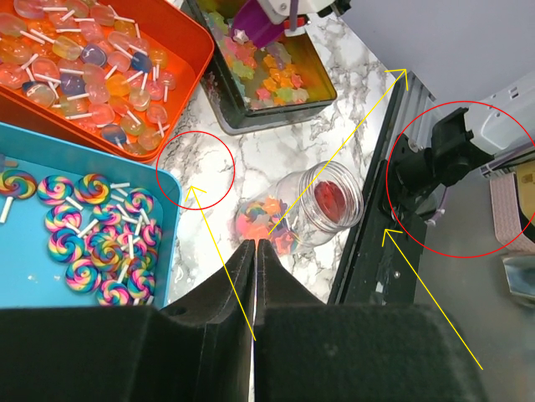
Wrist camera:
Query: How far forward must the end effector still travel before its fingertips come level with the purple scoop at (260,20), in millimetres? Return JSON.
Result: {"value_mm": 333}
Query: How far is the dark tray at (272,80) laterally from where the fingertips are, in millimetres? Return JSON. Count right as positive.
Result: {"right_mm": 10}
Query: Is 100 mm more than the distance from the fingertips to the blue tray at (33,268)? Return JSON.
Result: {"value": false}
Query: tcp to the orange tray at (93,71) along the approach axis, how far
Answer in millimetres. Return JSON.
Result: {"value_mm": 223}
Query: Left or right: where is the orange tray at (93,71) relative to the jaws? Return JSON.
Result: {"value": "left"}
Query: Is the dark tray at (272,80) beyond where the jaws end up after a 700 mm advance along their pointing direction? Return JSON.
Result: {"value": false}
